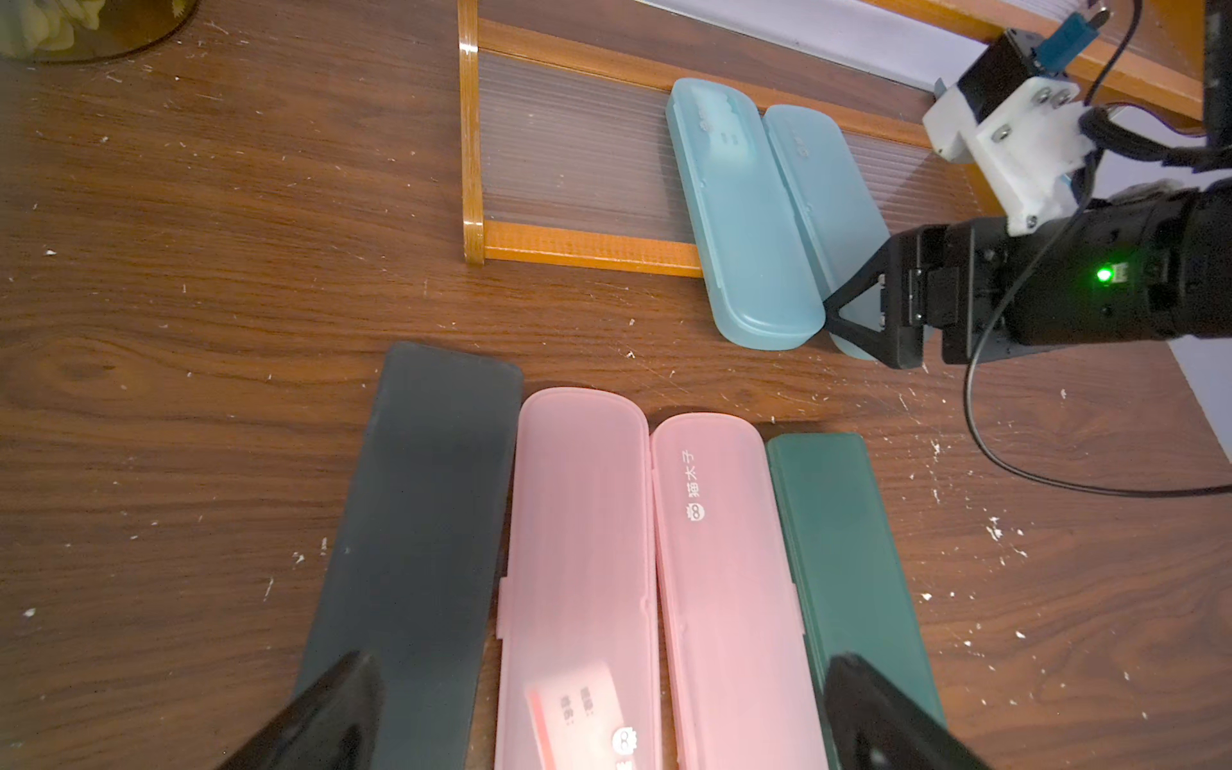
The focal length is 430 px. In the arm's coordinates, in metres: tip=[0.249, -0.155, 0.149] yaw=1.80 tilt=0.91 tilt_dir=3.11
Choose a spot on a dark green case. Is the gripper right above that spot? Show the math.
Dark green case: pixel (840, 532)
Spot straight below the gripper: (539, 633)
Gap right in the picture ≈ 0.174 m
Gap up in the picture ≈ 0.048 m
Picture right, in the arm's axes = (cos(yaw), sin(yaw)) = (cos(1.80), sin(1.80)) = (-0.227, 0.974)
Picture up, in the arm's axes = (-sin(yaw), cos(yaw)) = (-0.974, -0.227)
Move = gap right · picture right + gap up · picture up = 0.174 · (-0.227, 0.974) + 0.048 · (-0.974, -0.227) = (-0.086, 0.159) m
New position = tip + move = (0.249, -0.155) + (-0.086, 0.159) = (0.163, 0.004) m
Length of the move = √((-0.086)² + 0.159²) = 0.181 m
Lined up (within 0.02 m)? 0.181 ≥ 0.02, so no
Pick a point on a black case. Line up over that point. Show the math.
Black case: pixel (427, 520)
Spot straight below the gripper: (539, 633)
Gap right in the picture ≈ -0.054 m
Gap up in the picture ≈ 0.045 m
Picture right, in the arm's axes = (cos(yaw), sin(yaw)) = (cos(1.80), sin(1.80)) = (-0.227, 0.974)
Picture up, in the arm's axes = (-sin(yaw), cos(yaw)) = (-0.974, -0.227)
Move = gap right · picture right + gap up · picture up = -0.054 · (-0.227, 0.974) + 0.045 · (-0.974, -0.227) = (-0.032, -0.063) m
New position = tip + move = (0.249, -0.155) + (-0.032, -0.063) = (0.217, -0.218) m
Length of the move = √((-0.032)² + (-0.063)²) = 0.071 m
Lined up to begin with (within 0.02 m)? 0.071 ≥ 0.02, so no
